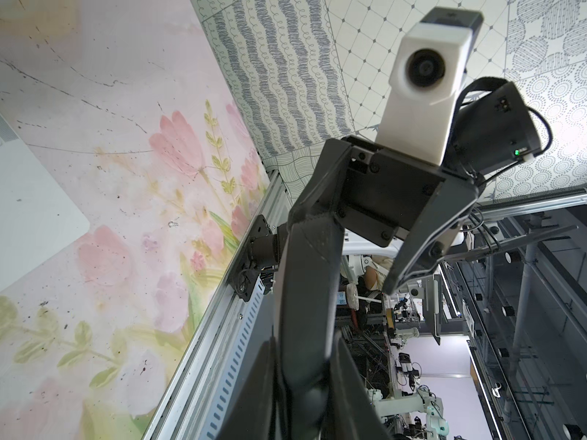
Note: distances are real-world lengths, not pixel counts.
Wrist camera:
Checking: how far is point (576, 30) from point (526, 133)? That's roughly 55.3 cm.
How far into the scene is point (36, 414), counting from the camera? About 21.8 cm.
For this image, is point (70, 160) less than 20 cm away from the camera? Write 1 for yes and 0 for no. 0
